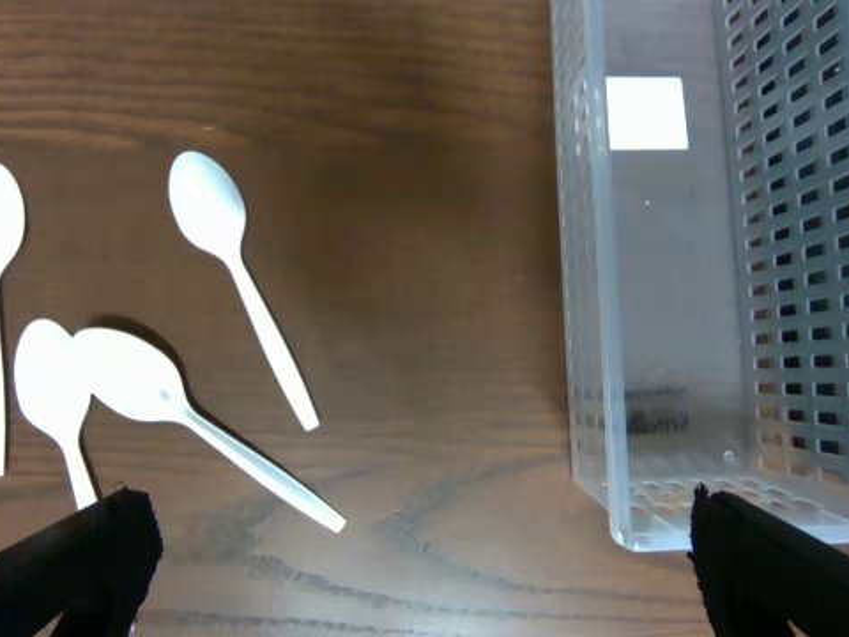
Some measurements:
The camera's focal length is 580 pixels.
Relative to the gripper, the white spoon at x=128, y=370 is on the left.
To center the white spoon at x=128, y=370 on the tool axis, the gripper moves 15.2cm left and 8.5cm down.
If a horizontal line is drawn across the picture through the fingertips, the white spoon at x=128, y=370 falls above it.
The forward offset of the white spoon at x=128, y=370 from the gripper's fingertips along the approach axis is 18.7cm.
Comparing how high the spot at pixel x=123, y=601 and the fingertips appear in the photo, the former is lower.
